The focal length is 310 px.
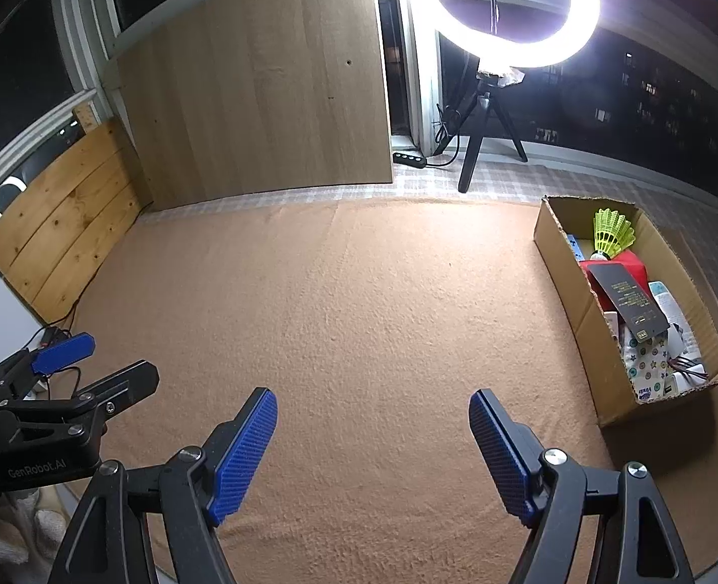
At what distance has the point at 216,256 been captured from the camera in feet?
1.422

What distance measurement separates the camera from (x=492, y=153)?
1.698 ft

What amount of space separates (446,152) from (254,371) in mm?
494

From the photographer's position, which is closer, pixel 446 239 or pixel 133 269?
pixel 446 239

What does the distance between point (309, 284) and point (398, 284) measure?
0.103 m

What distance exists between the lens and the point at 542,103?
0.438m

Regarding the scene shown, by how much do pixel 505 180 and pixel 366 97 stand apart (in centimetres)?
26.0

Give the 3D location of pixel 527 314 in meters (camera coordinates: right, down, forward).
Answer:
(0.173, 0.021, 0.286)

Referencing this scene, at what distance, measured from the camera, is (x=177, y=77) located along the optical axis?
40.2cm

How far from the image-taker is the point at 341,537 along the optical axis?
0.183 m

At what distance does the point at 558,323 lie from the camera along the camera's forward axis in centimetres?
27.1

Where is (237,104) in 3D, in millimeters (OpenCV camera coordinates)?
(-210, -323, 435)

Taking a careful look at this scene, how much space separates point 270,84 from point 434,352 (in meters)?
0.463

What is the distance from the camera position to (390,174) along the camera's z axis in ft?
1.559

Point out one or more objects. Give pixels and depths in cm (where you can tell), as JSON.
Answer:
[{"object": "cardboard box", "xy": [578, 313], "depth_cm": 24.6}, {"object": "black tripod", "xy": [476, 137], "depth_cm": 40.4}, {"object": "dark booklet", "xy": [628, 300], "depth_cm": 20.5}, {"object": "yellow-green shuttlecock", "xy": [611, 232], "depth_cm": 27.3}, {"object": "wooden board", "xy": [254, 107], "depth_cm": 43.5}, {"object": "lit ring light", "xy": [513, 11]}]

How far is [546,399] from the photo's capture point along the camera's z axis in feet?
0.742

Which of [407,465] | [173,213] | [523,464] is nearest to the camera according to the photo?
[523,464]

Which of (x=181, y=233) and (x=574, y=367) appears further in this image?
(x=181, y=233)
